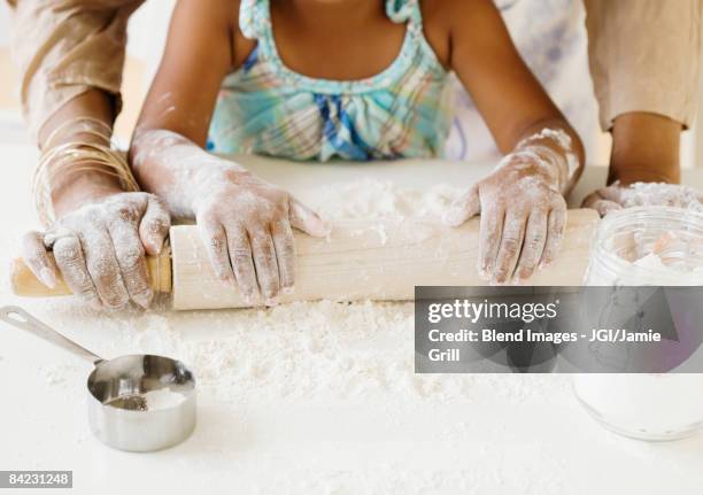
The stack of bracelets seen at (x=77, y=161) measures 6.2 centimeters across.
